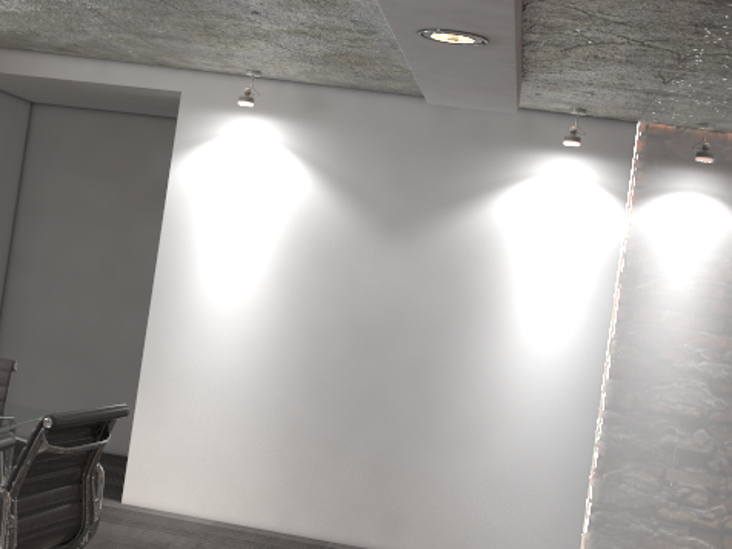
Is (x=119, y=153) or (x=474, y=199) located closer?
(x=474, y=199)

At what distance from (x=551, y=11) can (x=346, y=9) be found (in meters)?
0.74

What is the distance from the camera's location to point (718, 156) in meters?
3.35

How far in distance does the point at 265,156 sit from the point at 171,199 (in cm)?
51

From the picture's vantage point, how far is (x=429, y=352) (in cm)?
648

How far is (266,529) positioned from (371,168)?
180cm

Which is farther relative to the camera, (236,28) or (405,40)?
(236,28)

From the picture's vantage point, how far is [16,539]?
3347mm

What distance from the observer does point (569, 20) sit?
423cm

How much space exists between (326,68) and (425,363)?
149 centimetres

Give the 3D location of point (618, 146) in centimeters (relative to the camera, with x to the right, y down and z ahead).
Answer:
(116, -59, 639)

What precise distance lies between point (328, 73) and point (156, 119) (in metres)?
2.20

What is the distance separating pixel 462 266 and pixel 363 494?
3.83ft

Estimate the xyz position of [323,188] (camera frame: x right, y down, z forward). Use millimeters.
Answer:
(-204, -414, 6543)

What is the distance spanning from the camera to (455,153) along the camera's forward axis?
6473mm

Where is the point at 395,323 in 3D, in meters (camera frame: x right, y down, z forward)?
(0.14, 0.23, 6.49)

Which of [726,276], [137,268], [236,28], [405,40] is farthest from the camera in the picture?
[137,268]

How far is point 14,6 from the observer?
5.39 m

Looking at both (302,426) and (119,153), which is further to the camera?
(119,153)

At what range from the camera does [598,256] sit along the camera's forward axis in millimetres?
6395

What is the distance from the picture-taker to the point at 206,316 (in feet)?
21.7

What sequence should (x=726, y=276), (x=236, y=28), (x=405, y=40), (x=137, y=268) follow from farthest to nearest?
(x=137, y=268), (x=236, y=28), (x=405, y=40), (x=726, y=276)

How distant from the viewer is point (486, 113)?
6.46 metres
